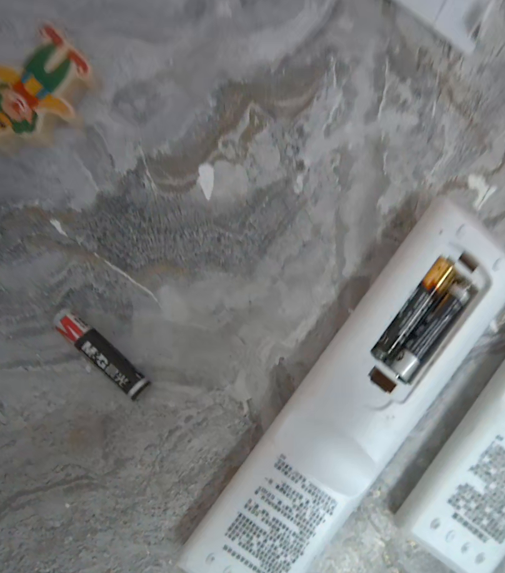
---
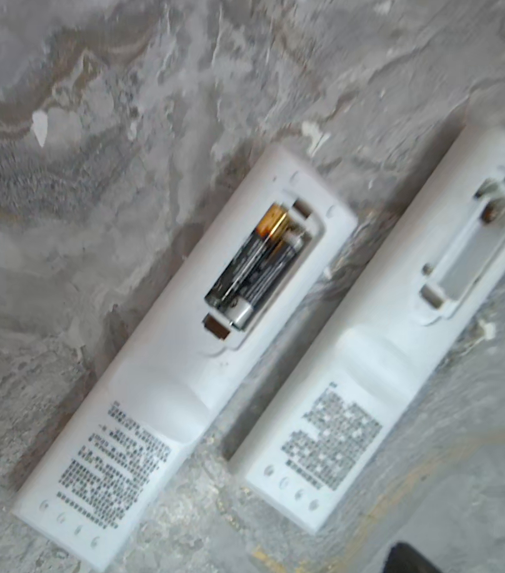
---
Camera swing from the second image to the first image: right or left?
left
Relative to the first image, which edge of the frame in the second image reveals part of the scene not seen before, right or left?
right
